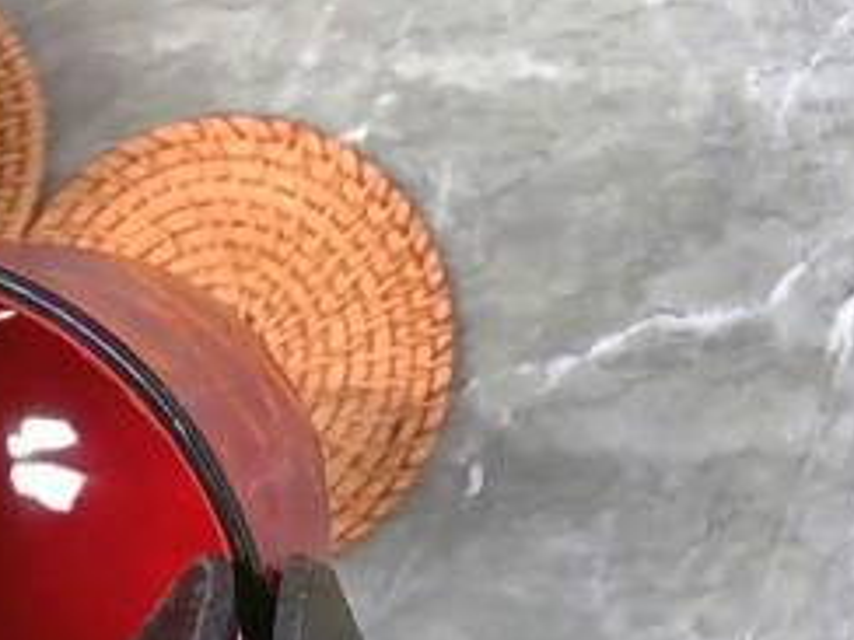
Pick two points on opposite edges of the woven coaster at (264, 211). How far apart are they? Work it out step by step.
Real span ≈ 9.9 cm
Edges: (144, 137), (440, 439)
Span in the image = sqrt((440 - 144)^2 + (439 - 137)^2) = 423 px
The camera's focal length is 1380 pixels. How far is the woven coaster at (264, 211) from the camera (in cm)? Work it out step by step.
Distance = focal length * real span / span in the image = 1380 * 9.9 / 423 = 32.3 cm
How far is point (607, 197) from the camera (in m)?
0.315
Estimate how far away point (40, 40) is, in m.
0.332
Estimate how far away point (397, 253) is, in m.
0.314
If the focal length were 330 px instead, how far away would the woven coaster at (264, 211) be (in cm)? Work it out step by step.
Distance = focal length * real span / span in the image = 330 * 9.9 / 423 = 7.7 cm
